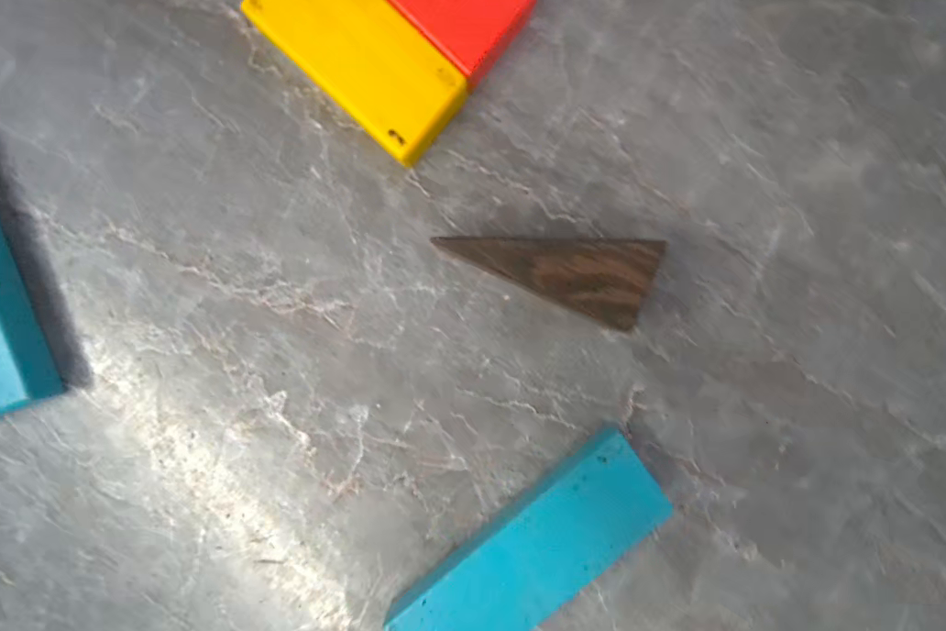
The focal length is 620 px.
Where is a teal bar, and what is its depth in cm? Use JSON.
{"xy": [559, 535], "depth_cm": 18.7}
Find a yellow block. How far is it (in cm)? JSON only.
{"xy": [315, 7], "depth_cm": 17.2}
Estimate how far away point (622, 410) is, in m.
0.200
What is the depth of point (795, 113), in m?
0.198
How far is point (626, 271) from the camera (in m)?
0.174
